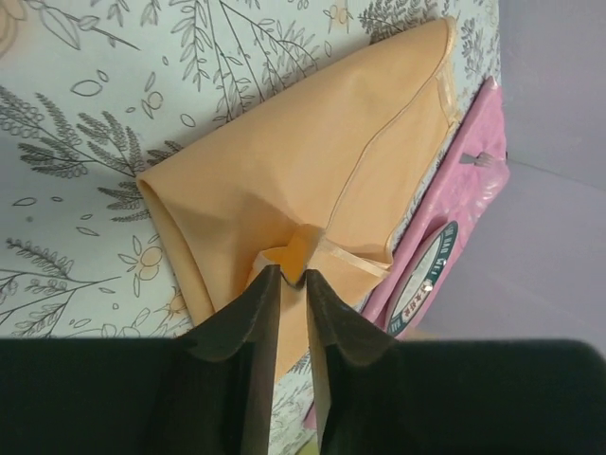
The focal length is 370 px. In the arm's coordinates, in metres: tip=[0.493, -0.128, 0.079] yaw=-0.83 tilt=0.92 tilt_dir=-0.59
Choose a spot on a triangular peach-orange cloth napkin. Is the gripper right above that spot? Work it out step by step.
Triangular peach-orange cloth napkin: at (304, 184)
Spot straight below the gripper: (215, 231)
Offset right in the picture ≈ 0.068 m
Offset up in the picture ≈ -0.008 m, ignoring height (the point only appears above the landing spot because of the viewpoint)
Picture right, in the arm's axes = (cos(yaw), sin(yaw)) = (cos(-0.83), sin(-0.83)) = (0.675, -0.738)
Picture up, in the arm's axes = (-sin(yaw), cos(yaw)) = (0.738, 0.675)
Move = offset right × picture right + offset up × picture up = 0.068 × (0.675, -0.738) + (-0.008) × (0.738, 0.675) = (0.040, -0.056) m
Goal = tip + move = (0.493, -0.128) + (0.040, -0.056) = (0.533, -0.184) m
Distance to move = √(0.040² + (-0.056)²) = 0.069 m
Lined up (within 0.02 m)? 0.069 ≥ 0.02, so no
